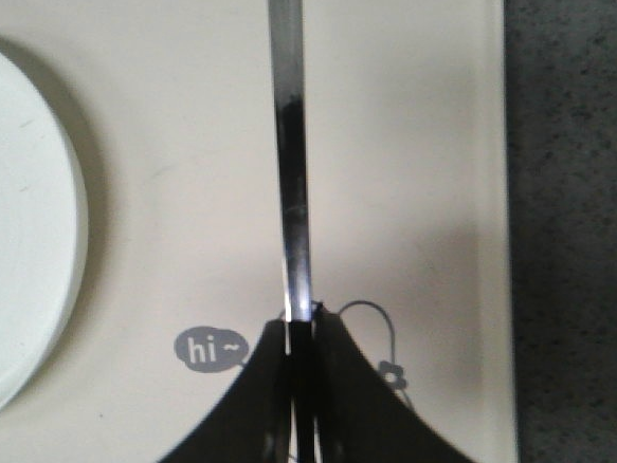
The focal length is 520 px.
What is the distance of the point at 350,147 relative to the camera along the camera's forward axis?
20.7cm

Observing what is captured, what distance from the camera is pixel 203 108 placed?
22.0 centimetres

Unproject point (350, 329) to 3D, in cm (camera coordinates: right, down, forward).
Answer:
(1.6, 3.8, 20.3)

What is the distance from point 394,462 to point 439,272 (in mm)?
139

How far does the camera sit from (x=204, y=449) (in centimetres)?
6.9

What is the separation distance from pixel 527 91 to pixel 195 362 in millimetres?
167

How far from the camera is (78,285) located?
0.221m

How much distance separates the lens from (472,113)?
19.7 centimetres

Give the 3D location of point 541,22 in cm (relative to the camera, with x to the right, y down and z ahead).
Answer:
(8.7, -7.8, 19.6)

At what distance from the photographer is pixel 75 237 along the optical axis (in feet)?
0.677

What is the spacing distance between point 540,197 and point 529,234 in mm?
14

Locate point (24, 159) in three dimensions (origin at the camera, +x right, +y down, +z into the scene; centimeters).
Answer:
(-12.8, -3.3, 23.3)

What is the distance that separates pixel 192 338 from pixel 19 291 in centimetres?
8.4

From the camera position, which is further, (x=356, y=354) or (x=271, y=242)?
(x=271, y=242)

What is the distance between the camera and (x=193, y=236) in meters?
0.218

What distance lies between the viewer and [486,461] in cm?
18.9

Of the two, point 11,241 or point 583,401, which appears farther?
point 11,241

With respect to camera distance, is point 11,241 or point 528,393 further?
point 11,241

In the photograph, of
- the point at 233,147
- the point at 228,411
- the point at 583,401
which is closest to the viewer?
the point at 228,411

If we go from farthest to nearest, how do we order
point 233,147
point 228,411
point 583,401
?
point 233,147, point 583,401, point 228,411

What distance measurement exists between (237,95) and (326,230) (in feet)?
0.226

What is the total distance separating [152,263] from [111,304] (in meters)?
0.026

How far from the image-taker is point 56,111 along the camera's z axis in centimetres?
23.3
